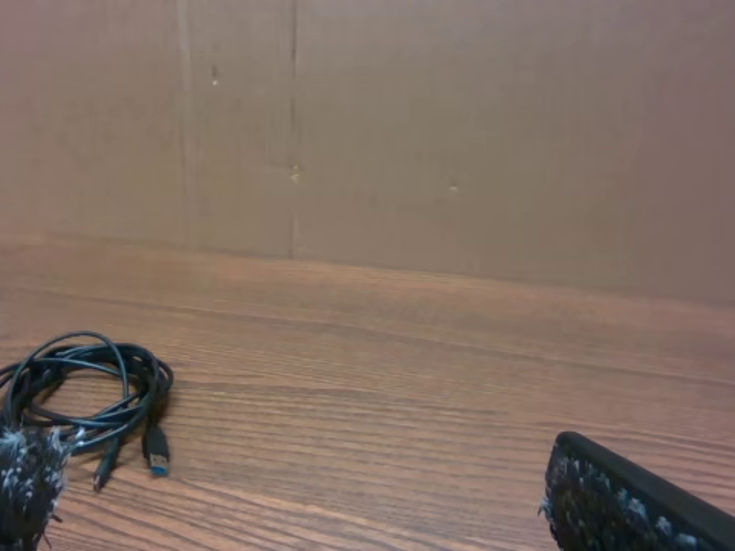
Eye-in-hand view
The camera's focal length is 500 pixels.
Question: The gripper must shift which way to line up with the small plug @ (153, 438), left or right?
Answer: Left.

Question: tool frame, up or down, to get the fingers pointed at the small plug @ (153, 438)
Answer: Down.

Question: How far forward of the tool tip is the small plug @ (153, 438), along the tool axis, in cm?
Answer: ~19.5 cm.

